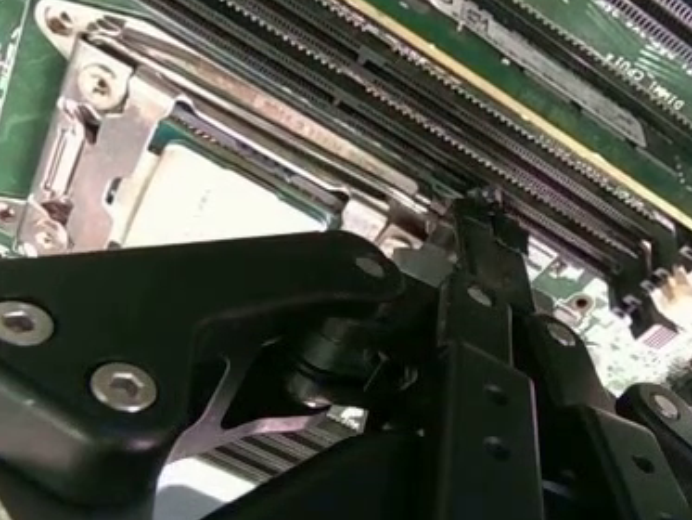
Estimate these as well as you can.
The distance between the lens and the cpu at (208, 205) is 6 inches.
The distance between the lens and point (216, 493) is 9 inches.
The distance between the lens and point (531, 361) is 5 inches.
